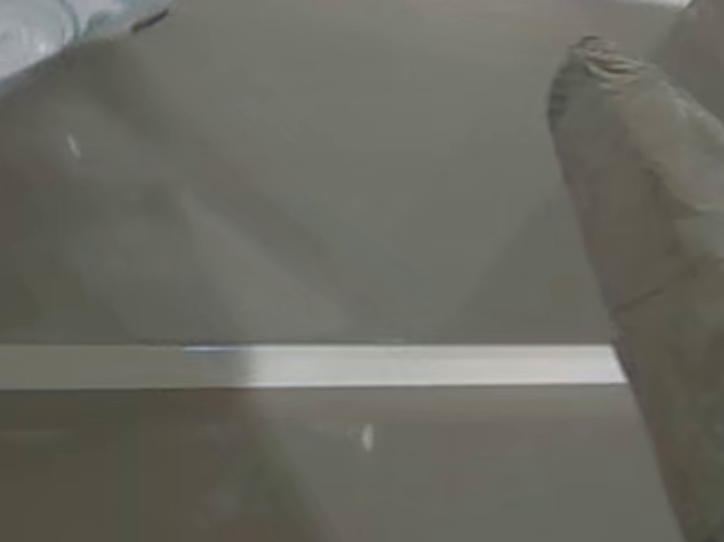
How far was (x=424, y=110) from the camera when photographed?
33.7cm

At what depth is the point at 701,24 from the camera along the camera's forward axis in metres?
0.439

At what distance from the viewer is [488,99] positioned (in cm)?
35.5

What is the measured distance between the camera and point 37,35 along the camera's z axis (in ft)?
0.699
